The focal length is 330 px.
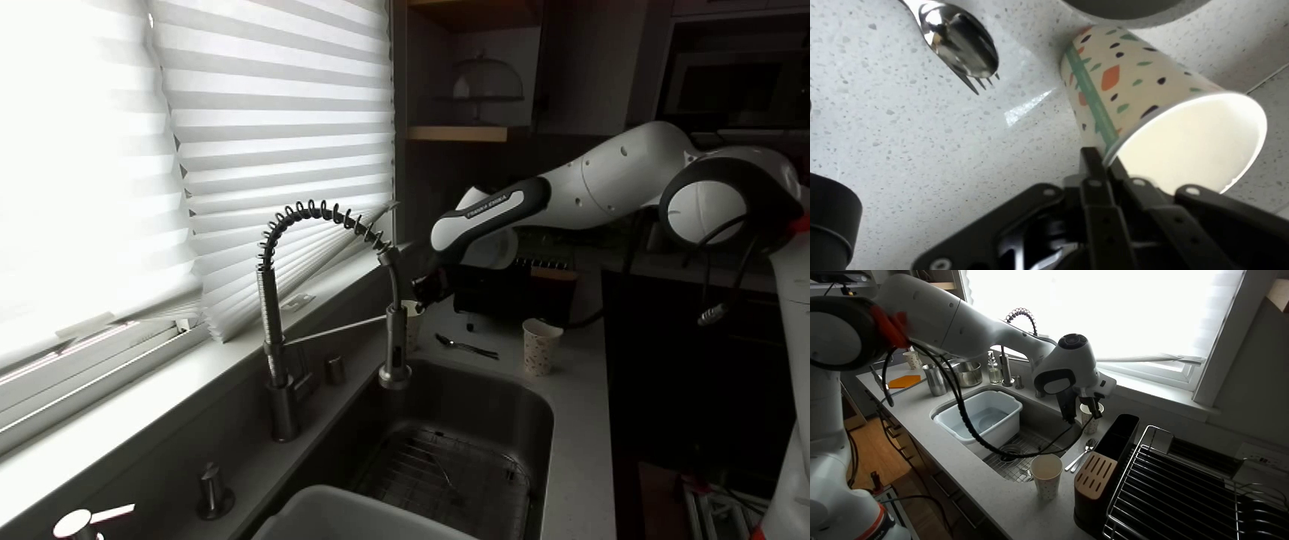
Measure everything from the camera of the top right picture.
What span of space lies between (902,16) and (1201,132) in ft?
0.602

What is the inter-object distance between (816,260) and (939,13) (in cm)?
13.2

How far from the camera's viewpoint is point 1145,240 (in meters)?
0.105

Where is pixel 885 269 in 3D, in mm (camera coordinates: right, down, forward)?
(-170, 139, 330)

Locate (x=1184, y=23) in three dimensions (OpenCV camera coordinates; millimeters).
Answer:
(104, -86, 254)

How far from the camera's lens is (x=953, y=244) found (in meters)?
0.091

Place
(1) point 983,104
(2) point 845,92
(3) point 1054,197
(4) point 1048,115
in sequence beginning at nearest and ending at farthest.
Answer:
(3) point 1054,197, (2) point 845,92, (1) point 983,104, (4) point 1048,115

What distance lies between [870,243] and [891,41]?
20.4 centimetres

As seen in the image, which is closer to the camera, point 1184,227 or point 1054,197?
point 1184,227

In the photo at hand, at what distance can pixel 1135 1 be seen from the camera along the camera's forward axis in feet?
0.815

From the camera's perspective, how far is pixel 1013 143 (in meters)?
0.274

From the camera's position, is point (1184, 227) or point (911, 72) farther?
point (911, 72)

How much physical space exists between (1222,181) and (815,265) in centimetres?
20.4

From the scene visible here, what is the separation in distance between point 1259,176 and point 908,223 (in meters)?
0.316

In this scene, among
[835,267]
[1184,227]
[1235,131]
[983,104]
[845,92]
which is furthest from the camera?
[983,104]

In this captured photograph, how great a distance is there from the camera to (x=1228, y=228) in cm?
10.9

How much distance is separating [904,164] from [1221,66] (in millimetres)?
286

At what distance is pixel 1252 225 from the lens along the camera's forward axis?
10.4 cm

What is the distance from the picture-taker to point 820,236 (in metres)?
0.144

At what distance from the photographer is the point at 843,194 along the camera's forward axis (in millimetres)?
163

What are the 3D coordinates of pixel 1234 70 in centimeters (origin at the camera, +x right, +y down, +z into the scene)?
(17.2, -6.0, 31.0)

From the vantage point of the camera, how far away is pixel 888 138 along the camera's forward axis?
231 millimetres

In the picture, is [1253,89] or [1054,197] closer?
[1054,197]
